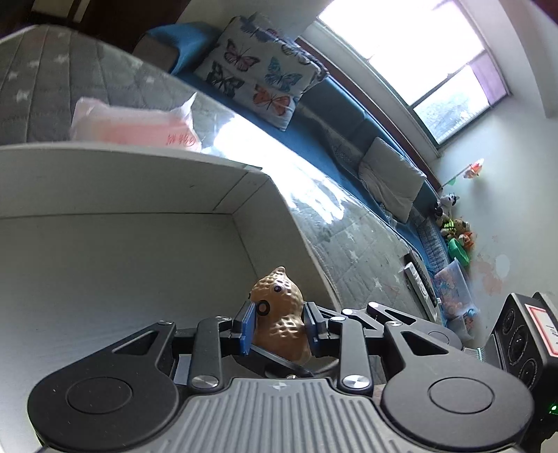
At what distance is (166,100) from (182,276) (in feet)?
0.895

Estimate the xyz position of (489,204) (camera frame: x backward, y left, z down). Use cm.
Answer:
(-174.6, -186.4, -36.4)

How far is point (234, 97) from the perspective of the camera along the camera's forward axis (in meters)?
1.170

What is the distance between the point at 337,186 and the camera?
526 millimetres

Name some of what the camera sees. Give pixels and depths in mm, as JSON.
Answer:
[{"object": "white cardboard box", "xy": [139, 181], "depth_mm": 166}, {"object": "pink-and-white packet", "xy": [136, 122], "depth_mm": 153}]

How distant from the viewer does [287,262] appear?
242mm

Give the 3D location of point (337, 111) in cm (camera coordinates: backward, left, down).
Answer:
(-158.0, -38.7, -90.8)

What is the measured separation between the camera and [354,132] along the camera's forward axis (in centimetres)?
168.7

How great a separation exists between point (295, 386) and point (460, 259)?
2.201 metres

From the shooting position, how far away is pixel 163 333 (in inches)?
3.29

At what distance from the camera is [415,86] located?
79.34 inches

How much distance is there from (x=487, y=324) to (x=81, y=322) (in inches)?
86.53

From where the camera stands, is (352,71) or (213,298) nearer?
(213,298)

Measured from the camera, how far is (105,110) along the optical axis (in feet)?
0.450

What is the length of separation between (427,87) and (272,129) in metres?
1.967

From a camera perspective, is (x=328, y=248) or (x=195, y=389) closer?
(x=195, y=389)

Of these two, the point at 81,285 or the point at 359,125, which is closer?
the point at 81,285

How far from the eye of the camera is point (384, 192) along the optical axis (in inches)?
70.54
